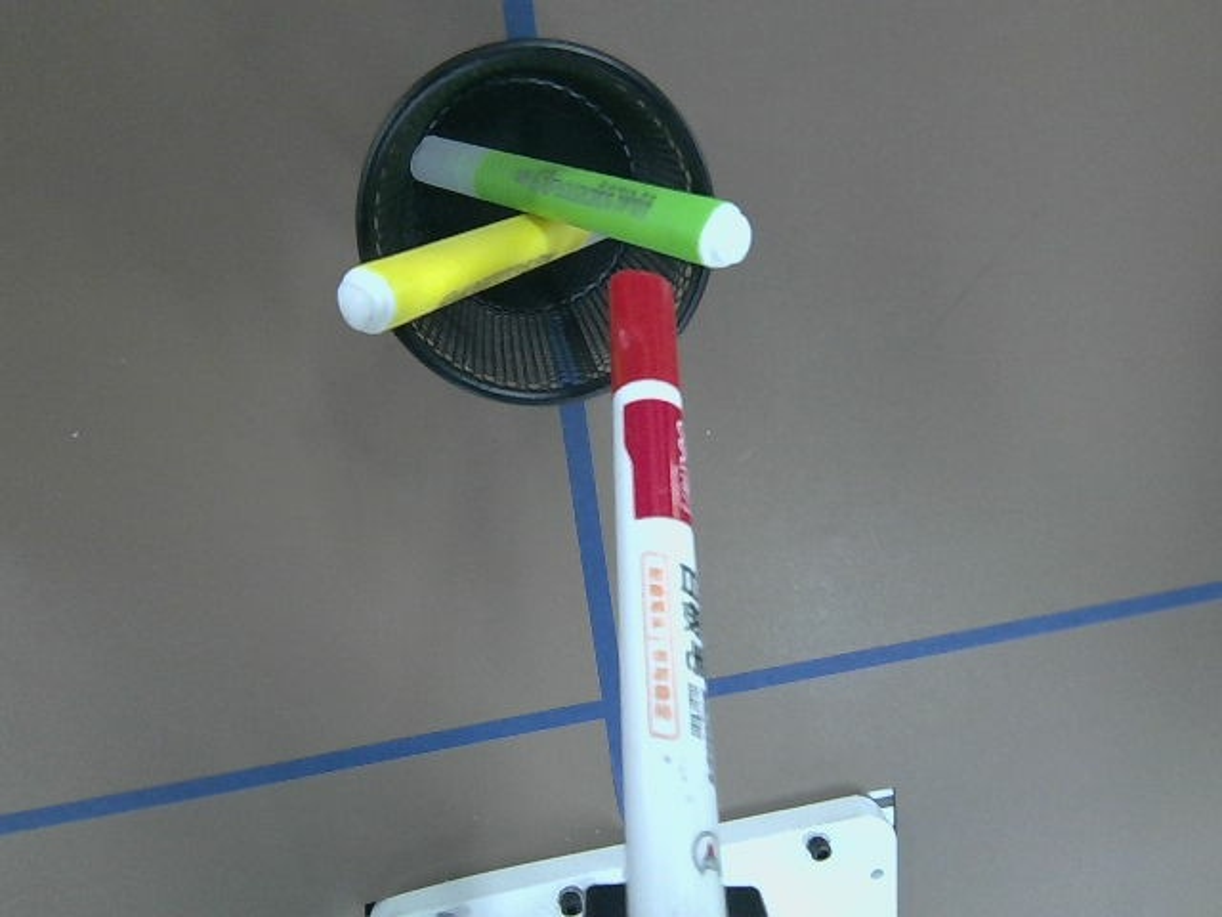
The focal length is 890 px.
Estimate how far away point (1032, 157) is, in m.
0.325
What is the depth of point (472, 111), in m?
0.281
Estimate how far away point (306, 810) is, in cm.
39.6
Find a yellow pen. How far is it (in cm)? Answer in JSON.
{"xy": [401, 287], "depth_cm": 20.6}
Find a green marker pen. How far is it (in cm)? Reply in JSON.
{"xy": [707, 230], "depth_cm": 20.2}
